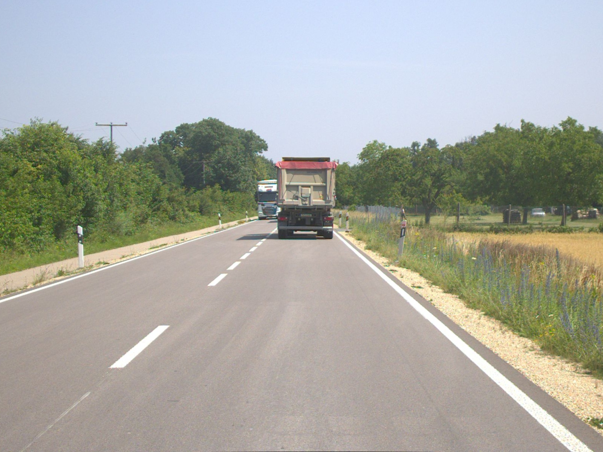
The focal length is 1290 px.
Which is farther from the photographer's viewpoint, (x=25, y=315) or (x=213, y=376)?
(x=25, y=315)

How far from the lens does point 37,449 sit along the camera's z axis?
804cm

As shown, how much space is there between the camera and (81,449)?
26.5 ft

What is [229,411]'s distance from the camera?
9.51 meters

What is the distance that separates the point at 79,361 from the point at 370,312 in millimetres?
6351

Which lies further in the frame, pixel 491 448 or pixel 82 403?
pixel 82 403

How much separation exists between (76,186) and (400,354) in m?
42.6

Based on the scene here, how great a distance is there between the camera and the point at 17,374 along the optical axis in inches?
468

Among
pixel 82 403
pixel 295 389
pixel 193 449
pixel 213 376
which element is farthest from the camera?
pixel 213 376

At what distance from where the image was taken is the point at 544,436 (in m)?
8.57

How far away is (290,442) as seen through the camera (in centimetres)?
836

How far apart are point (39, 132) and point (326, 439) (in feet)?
205

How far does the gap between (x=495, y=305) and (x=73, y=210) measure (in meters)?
30.9

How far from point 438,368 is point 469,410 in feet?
8.03

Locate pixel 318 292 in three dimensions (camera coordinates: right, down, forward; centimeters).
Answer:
(29, 113, 2213)

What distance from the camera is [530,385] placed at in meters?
11.0

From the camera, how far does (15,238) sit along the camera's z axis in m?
40.9

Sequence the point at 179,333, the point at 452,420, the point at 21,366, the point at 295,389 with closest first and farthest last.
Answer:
1. the point at 452,420
2. the point at 295,389
3. the point at 21,366
4. the point at 179,333

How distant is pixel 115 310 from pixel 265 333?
14.8 feet

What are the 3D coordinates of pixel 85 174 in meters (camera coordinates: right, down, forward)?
(-9.22, -2.20, 55.29)

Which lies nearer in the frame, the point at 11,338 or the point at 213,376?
the point at 213,376

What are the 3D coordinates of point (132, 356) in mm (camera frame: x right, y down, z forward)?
(-1667, 1284, 12787)

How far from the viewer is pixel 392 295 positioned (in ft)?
71.3
